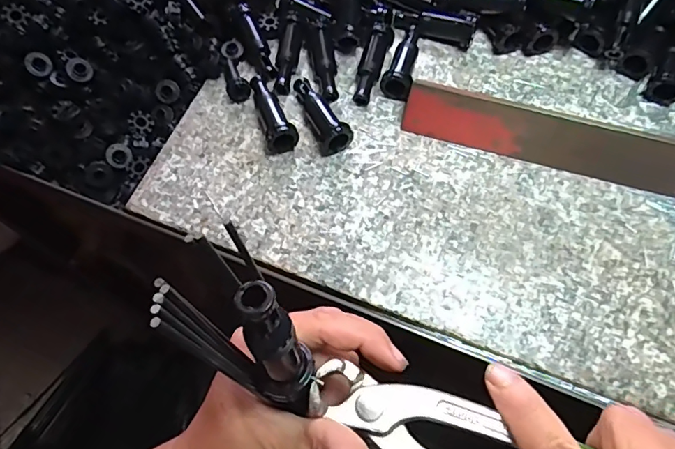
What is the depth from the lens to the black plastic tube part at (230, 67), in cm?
39.3
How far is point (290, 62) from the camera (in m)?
0.384
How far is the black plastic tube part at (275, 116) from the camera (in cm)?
37.4
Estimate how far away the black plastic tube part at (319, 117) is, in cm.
37.3
